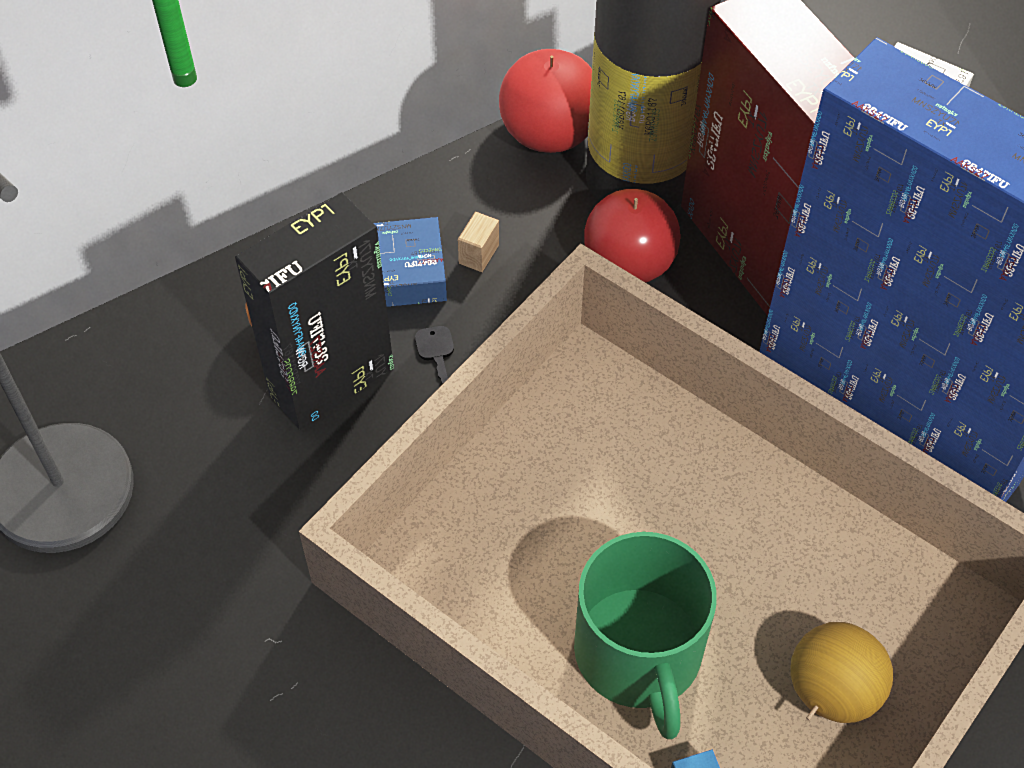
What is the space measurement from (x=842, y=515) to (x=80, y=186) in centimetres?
69.8

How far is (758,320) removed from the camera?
1.141 m

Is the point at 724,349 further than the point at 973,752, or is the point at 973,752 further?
the point at 724,349

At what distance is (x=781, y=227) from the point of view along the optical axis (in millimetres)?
1063

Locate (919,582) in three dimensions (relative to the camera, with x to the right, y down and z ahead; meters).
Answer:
(0.277, 0.135, 1.016)

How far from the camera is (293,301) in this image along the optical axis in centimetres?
97.1

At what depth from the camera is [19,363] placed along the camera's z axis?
3.671 ft

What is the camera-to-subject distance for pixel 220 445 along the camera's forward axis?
3.542ft

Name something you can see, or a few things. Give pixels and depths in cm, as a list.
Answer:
- block [478,241]: 114.2 cm

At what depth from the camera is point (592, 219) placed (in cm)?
112.8

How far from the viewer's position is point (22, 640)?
0.996m

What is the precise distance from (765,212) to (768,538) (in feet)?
0.768

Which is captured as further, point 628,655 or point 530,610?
point 530,610

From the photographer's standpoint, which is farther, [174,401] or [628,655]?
[174,401]

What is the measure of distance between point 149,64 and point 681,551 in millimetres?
616

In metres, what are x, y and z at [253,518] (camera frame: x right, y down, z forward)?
(-0.181, 0.094, 1.047)

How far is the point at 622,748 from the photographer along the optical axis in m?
0.878

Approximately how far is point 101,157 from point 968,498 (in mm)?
762
